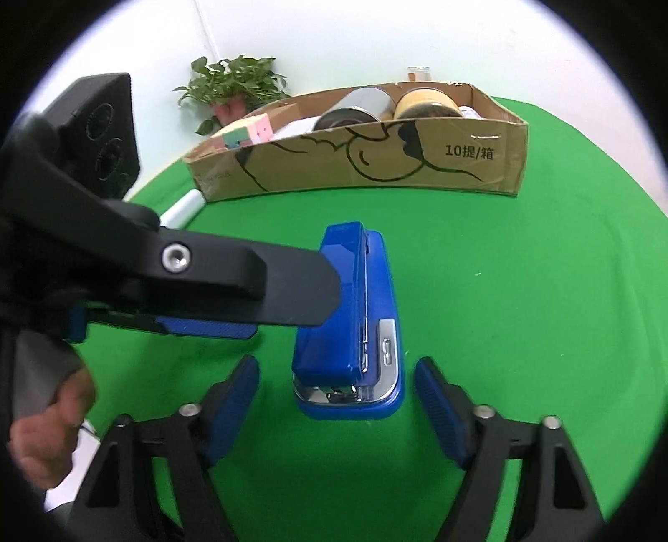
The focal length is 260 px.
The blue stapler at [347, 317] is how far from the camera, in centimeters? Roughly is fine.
I'd say 10 centimeters.
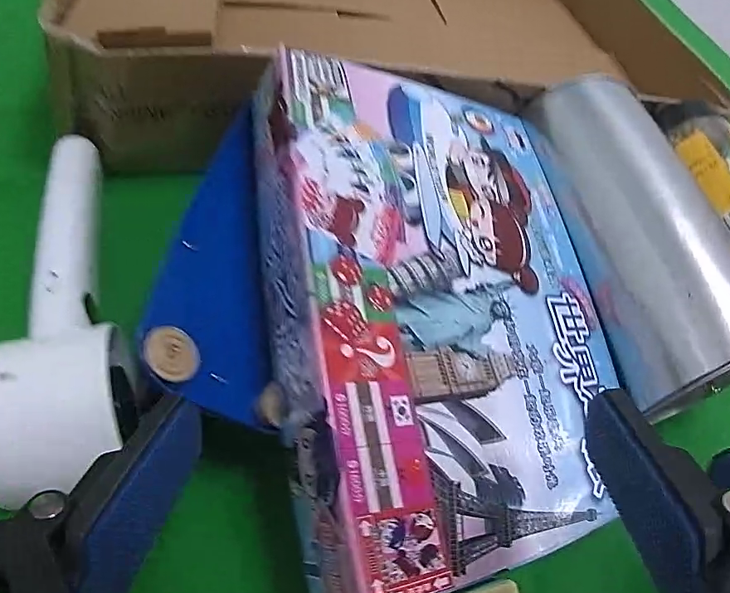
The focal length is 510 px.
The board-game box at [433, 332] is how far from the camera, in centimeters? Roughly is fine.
I'd say 16 centimeters.
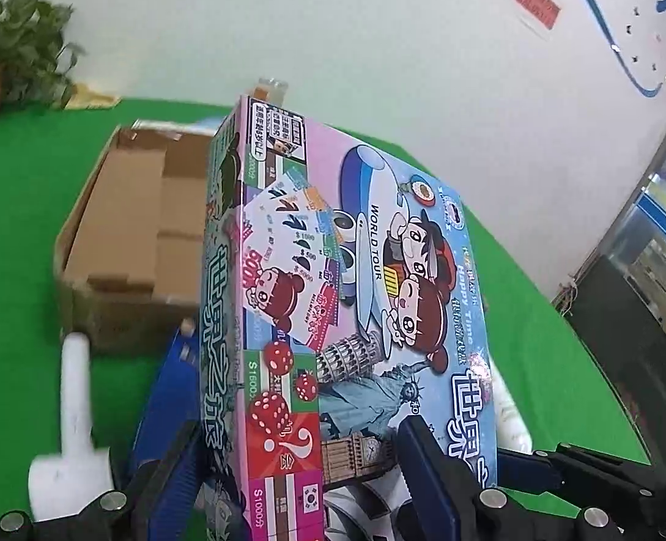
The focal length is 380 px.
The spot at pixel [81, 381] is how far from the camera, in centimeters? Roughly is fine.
I'd say 23 centimeters.
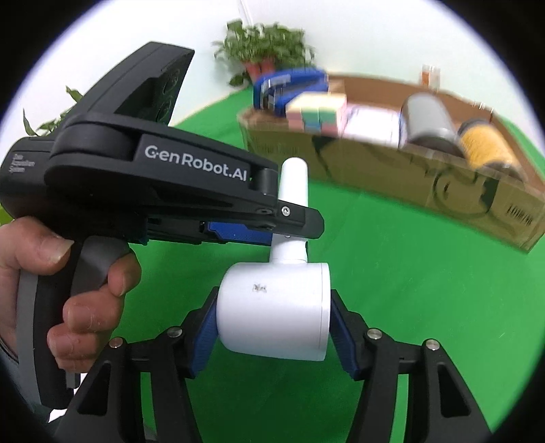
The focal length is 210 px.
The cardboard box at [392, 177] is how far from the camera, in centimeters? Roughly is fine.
I'd say 19 centimeters.
